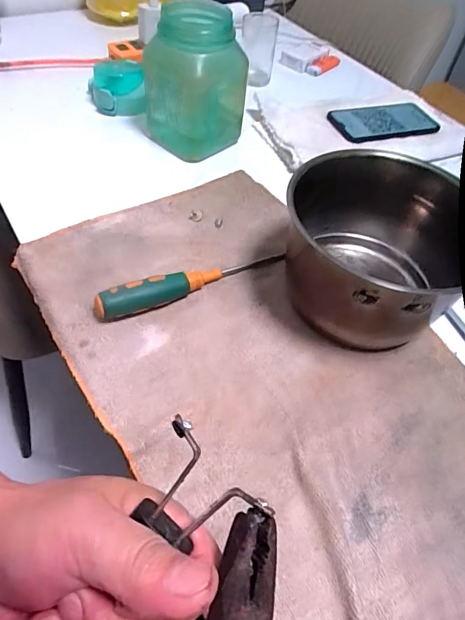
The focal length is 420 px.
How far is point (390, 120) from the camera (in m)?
0.62
